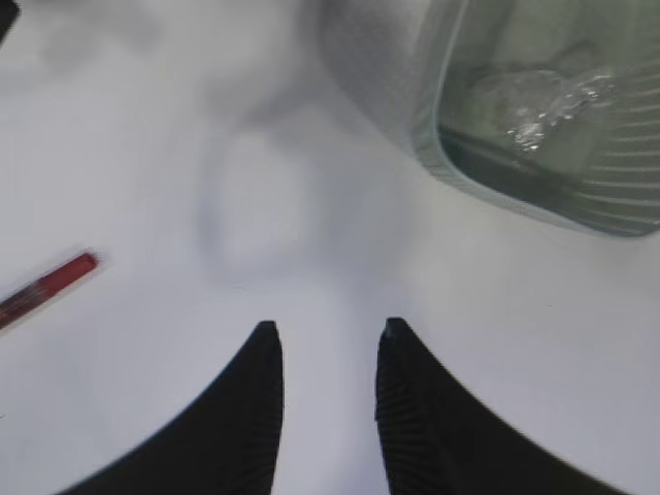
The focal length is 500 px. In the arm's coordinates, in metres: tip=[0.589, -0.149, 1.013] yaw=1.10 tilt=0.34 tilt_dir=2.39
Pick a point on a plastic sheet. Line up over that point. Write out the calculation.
Plastic sheet: pixel (535, 102)
Where the gripper would land: (289, 233)
Error right in the picture ≈ 0.151 m
Error up in the picture ≈ 0.082 m
Picture right, in the arm's axes = (cos(yaw), sin(yaw)) = (cos(1.10), sin(1.10)) = (0.454, 0.891)
Picture up, in the arm's axes = (-sin(yaw), cos(yaw)) = (-0.891, 0.454)
Move = error right · picture right + error up · picture up = 0.151 · (0.454, 0.891) + 0.082 · (-0.891, 0.454) = (-0.005, 0.172) m
Goal = tip + move = (0.589, -0.149) + (-0.005, 0.172) = (0.584, 0.023) m
Distance to move = √((-0.005)² + 0.172²) = 0.172 m
Lined up before moving (within 0.02 m)? 0.172 ≥ 0.02, so no
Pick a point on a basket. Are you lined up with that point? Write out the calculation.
Basket: pixel (495, 174)
Where the gripper would land: (289, 233)
Error right in the picture ≈ 0.142 m
Error up in the picture ≈ 0.039 m
Picture right, in the arm's axes = (cos(yaw), sin(yaw)) = (cos(1.10), sin(1.10)) = (0.454, 0.891)
Picture up, in the arm's axes = (-sin(yaw), cos(yaw)) = (-0.891, 0.454)
Move = error right · picture right + error up · picture up = 0.142 · (0.454, 0.891) + 0.039 · (-0.891, 0.454) = (0.030, 0.144) m
Goal = tip + move = (0.589, -0.149) + (0.030, 0.144) = (0.619, -0.005) m
Distance to move = √(0.030² + 0.144²) = 0.147 m
Lined up (within 0.02 m)? 0.147 ≥ 0.02, so no
